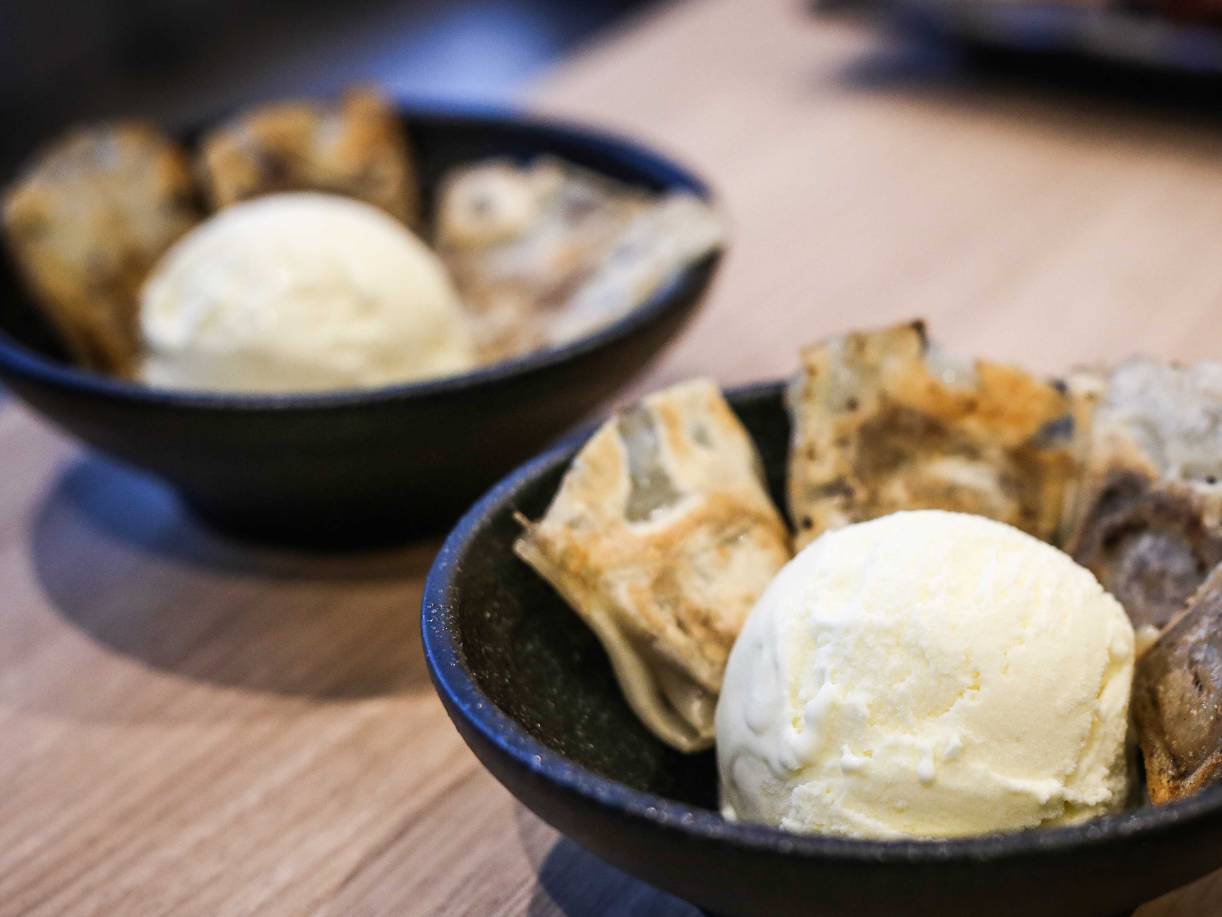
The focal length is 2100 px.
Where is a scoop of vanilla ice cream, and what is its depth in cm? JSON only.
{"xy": [926, 684], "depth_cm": 30.4}
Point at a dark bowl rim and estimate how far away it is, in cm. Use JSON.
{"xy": [916, 853], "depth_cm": 26.2}
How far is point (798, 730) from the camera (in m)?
0.308
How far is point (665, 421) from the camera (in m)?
0.350
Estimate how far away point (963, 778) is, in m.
0.301
